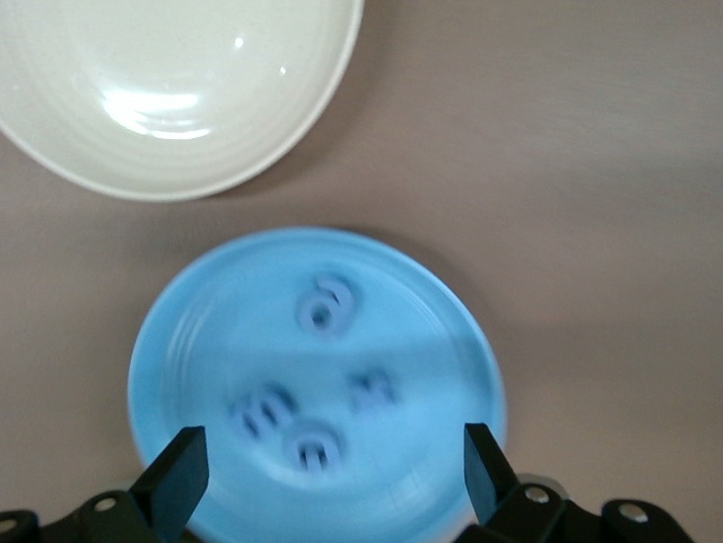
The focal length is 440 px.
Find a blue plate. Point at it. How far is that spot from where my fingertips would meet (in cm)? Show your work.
Where the fingertips would meet: pixel (335, 432), depth ≈ 16.4 cm
Blue plate: pixel (330, 364), depth ≈ 24.4 cm
Ahead = object depth − fingertip depth = 24.4 − 16.4 = 8.0 cm
Right of the fingertips ≈ -0.8 cm
Down from the fingertips ≈ -0.9 cm
Straight-line distance = √(ahead² + right² + down²) = √(8.0² + (-0.8)² + (-0.9)²) = 8.1 cm
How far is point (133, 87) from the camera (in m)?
0.224
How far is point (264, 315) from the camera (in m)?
0.240
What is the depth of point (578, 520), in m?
0.100
